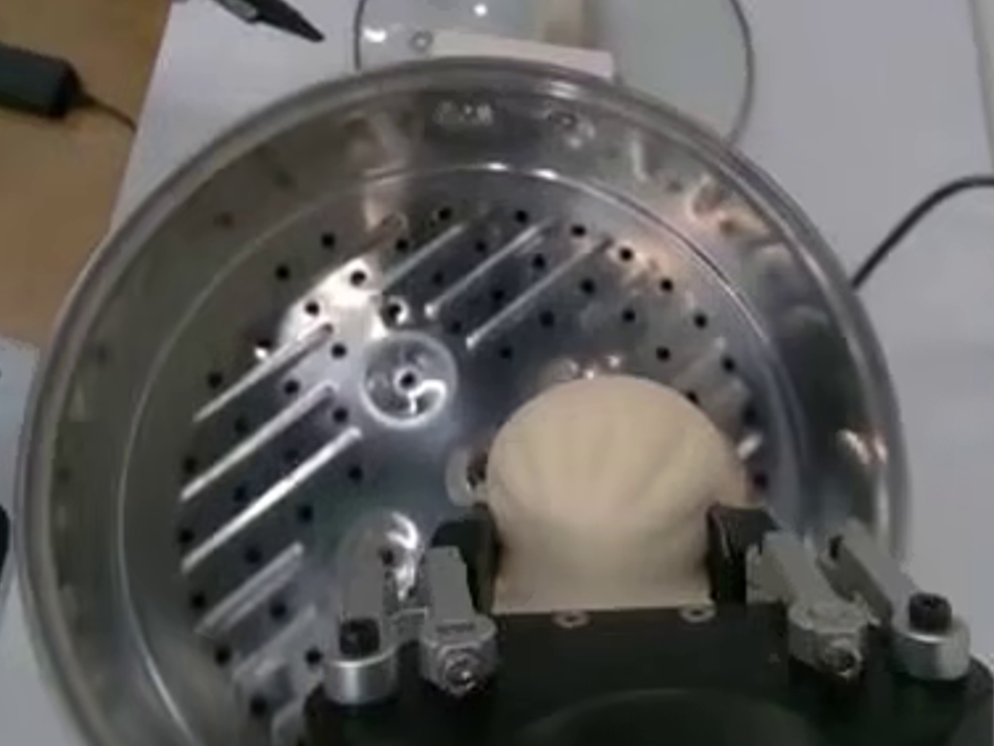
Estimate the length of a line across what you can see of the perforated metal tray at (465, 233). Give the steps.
Real span ~ 29.0 cm
Edges: (25, 561), (811, 227)
Span in pixels = sqrt((811 - 25)**2 + (561 - 227)**2) = 854 px
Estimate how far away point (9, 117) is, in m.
1.374
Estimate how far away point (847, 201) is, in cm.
58.3
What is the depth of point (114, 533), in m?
0.327
